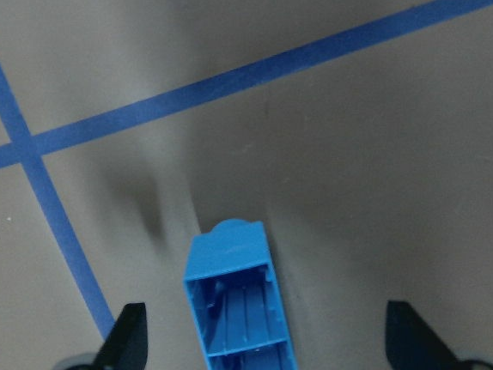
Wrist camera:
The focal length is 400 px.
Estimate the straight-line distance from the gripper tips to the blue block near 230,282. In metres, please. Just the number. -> 0.024
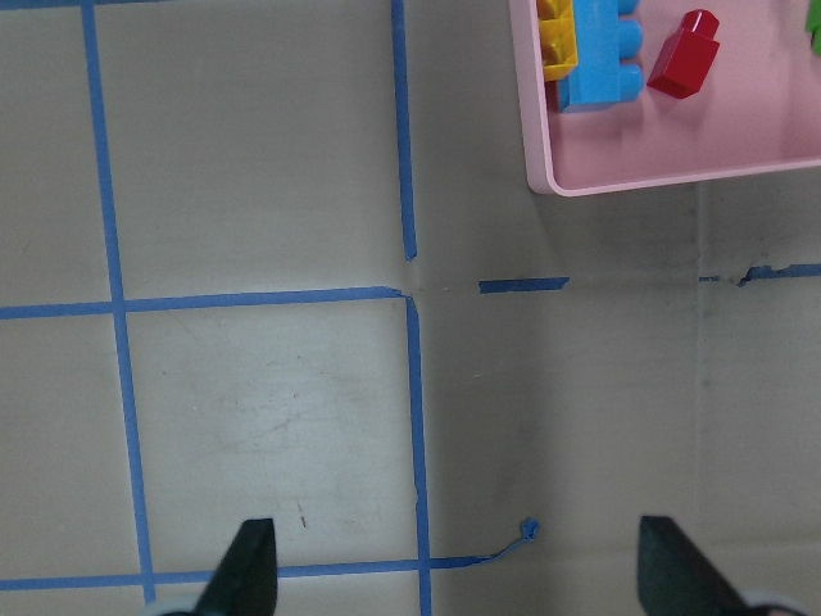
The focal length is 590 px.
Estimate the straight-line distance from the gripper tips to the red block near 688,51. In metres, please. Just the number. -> 0.417
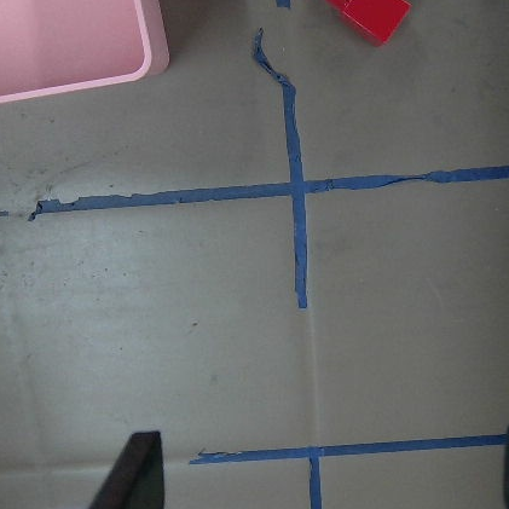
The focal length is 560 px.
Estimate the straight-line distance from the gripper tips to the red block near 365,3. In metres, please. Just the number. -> 0.316
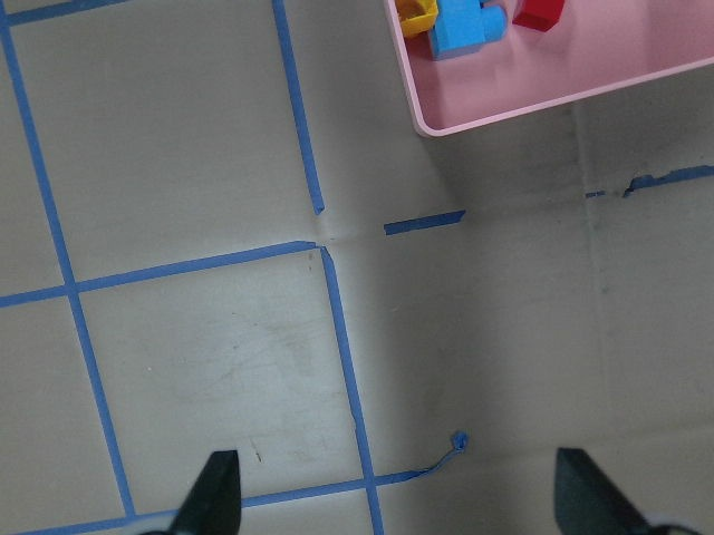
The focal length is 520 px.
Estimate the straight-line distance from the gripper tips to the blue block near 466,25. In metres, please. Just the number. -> 0.358
